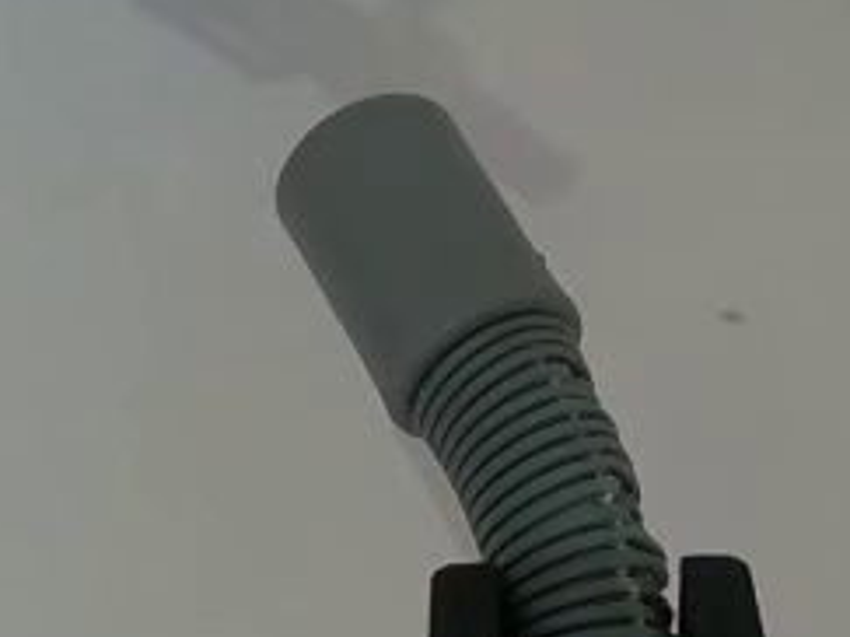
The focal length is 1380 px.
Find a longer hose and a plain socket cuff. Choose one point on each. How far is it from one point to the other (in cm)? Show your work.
Longer hose: pixel (550, 519), depth ~ 16.4 cm
Plain socket cuff: pixel (400, 239), depth ~ 17.5 cm
Gap across the image ~ 4.0 cm
Depth gap = 17.5 - 16.4 = 1.1 cm
Distance = sqrt(gap across the image**2 + depth gap**2) = sqrt(4.0**2 + 1.1**2) = 4.1 cm
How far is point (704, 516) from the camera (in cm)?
29.4
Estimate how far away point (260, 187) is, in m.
0.35
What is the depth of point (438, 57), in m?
0.39
